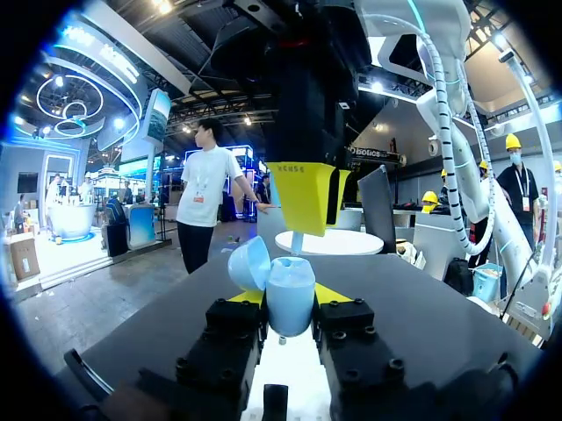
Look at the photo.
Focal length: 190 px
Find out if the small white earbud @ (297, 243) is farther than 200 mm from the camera no
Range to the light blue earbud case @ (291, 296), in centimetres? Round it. roughly 9 cm
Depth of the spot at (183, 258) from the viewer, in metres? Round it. roughly 1.27 m
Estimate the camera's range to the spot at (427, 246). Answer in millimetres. roughly 1619 mm
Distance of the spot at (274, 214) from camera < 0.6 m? no
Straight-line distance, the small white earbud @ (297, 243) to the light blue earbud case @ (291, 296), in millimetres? roughly 31 mm
